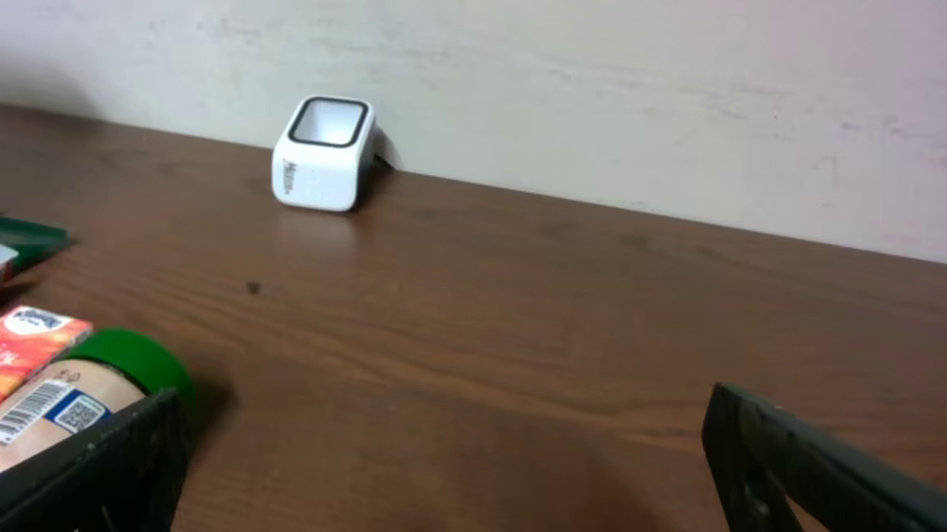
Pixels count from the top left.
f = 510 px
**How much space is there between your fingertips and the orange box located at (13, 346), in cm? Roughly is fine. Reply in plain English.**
Straight-line range from the fingertips to the orange box located at (13, 346): 31cm.

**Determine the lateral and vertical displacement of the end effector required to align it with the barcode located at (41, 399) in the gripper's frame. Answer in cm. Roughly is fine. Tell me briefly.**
It's 17cm to the left and 7cm down.

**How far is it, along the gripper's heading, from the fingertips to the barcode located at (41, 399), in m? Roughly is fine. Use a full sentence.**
Along the tool axis, the barcode located at (41, 399) sits beyond the tool tip by 0.09m.

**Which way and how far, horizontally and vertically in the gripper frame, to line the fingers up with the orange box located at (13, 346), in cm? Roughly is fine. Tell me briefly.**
Go 25cm to the left and 10cm down.

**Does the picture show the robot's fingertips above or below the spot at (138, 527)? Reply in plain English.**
In the picture, the robot's fingertips are above the spot at (138, 527).

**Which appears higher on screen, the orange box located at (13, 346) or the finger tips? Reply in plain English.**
In the image, the orange box located at (13, 346) appears higher than the finger tips.

